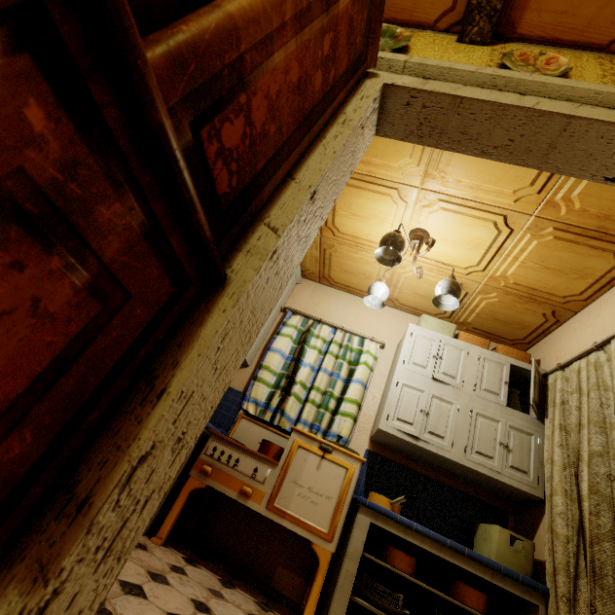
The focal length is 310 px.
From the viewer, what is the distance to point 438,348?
3.24 metres

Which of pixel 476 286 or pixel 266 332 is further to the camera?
pixel 266 332

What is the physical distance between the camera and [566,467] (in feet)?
7.16

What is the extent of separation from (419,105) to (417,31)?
0.79 meters

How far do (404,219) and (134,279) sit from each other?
2639 millimetres

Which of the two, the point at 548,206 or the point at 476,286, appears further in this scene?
the point at 476,286

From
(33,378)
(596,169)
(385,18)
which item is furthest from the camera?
(385,18)

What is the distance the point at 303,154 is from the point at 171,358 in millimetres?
779

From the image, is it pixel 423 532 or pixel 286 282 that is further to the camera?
pixel 423 532

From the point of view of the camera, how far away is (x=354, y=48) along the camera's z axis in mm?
1128

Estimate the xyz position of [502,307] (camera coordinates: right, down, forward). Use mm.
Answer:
(1952, -3, 3118)

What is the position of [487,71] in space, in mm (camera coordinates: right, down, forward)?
(732, -962, 1271)

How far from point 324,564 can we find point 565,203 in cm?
292

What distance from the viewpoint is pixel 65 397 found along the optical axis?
470 millimetres

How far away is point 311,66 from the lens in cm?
87

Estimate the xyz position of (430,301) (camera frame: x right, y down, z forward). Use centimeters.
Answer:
(137, -7, 348)

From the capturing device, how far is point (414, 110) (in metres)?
1.36

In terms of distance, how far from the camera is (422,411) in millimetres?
2656

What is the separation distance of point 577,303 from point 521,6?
7.52 feet

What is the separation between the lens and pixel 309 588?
237 centimetres

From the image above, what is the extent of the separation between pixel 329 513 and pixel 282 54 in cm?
250

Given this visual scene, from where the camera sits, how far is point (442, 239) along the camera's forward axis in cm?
278

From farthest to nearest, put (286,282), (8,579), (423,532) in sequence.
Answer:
(423,532) → (286,282) → (8,579)
